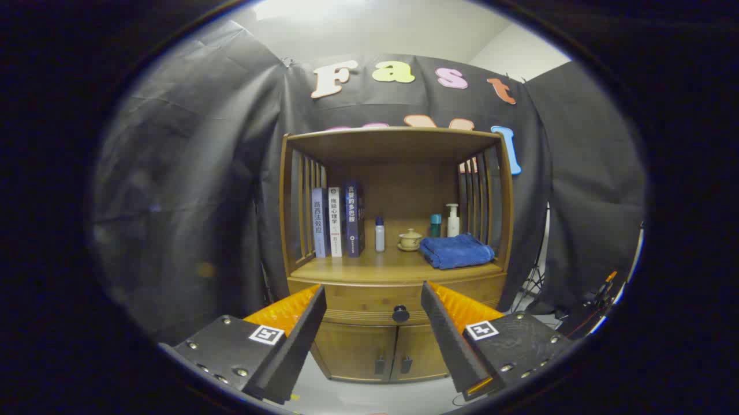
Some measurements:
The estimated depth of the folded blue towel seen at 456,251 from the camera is 443mm.
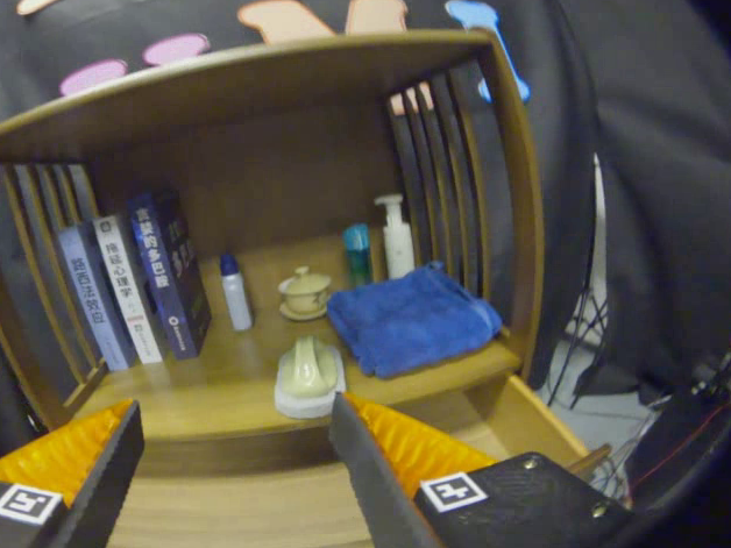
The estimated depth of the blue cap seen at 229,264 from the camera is 541mm.
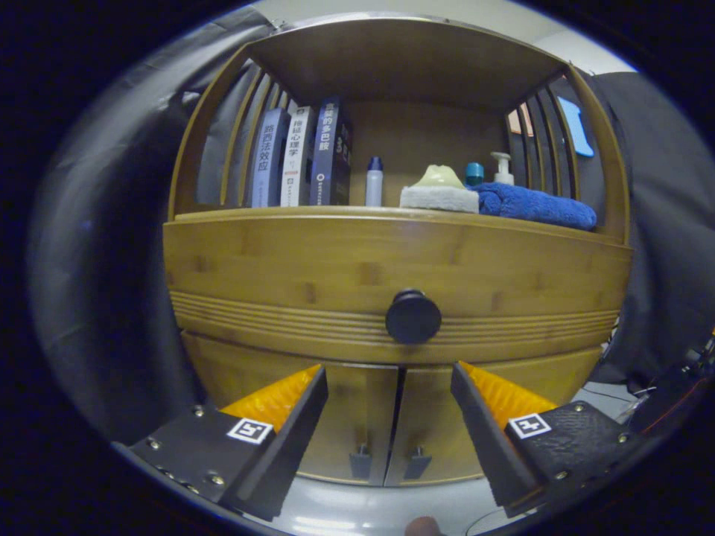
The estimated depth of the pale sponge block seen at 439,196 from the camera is 186mm.
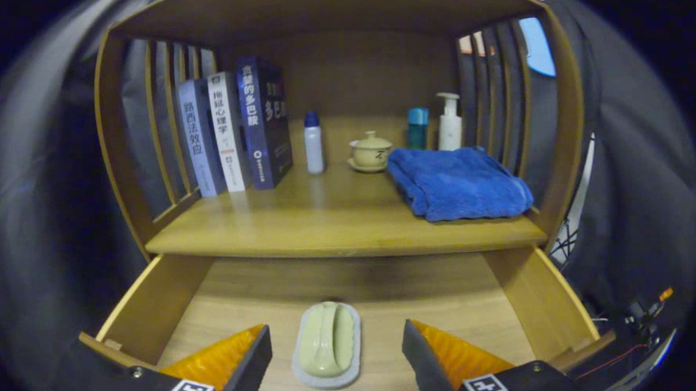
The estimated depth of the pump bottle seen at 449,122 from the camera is 451mm.
